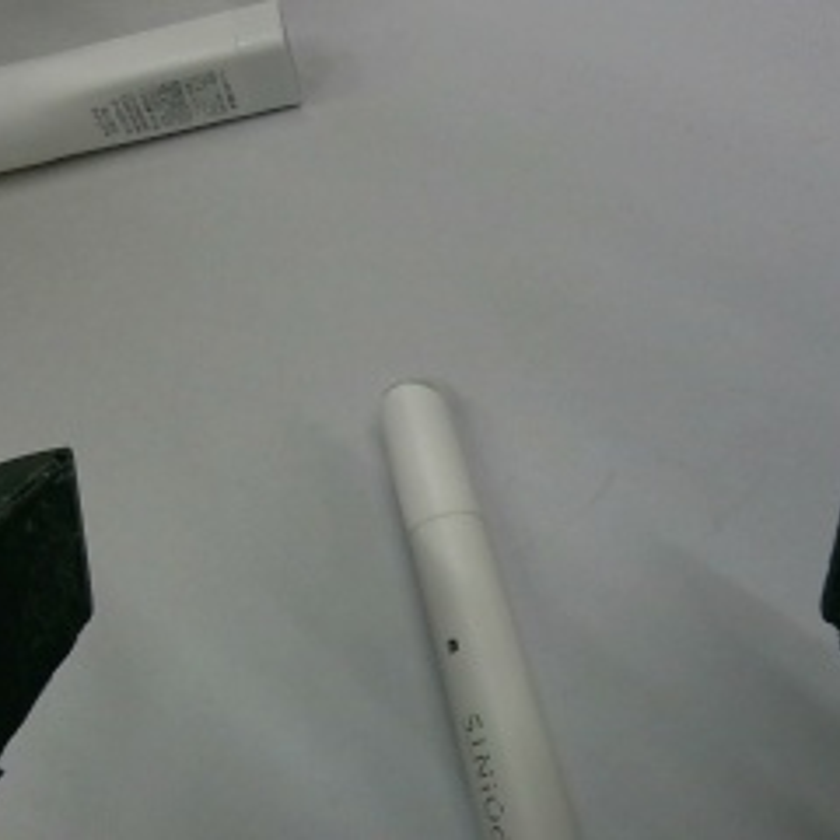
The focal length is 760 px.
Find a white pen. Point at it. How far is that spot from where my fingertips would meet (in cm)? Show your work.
Where the fingertips would meet: pixel (444, 463), depth ≈ 11.2 cm
White pen: pixel (460, 593), depth ≈ 11.4 cm
Forward = object depth − fingertip depth = 11.4 − 11.2 = 0.2 cm
Right of the fingertips ≈ 0.3 cm
Down from the fingertips ≈ 2.0 cm
Total distance = √(forward² + right² + down²) = √(0.2² + 0.3² + 2.0²) = 2.0 cm
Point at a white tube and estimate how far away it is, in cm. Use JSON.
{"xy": [113, 92], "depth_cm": 18.5}
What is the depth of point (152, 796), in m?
0.12
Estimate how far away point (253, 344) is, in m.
0.16
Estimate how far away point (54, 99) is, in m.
0.18
